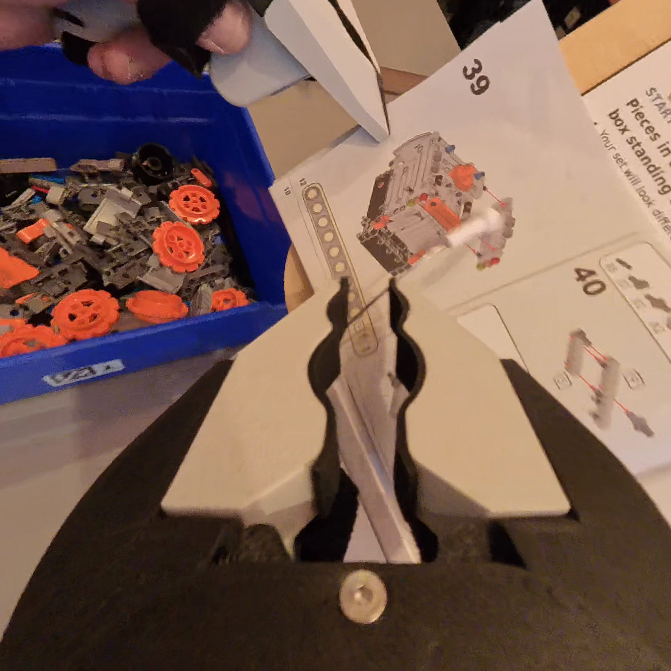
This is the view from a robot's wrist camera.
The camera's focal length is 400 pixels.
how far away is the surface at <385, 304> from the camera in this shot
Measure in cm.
approximately 16.4 cm
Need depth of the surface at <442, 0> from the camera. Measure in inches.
approximately 79.3 in
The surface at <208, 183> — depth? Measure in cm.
approximately 37.9 cm
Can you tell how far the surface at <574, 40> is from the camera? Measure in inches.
approximately 6.0 in
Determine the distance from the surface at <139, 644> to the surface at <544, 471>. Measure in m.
approximately 0.062 m
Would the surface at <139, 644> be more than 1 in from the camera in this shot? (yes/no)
yes
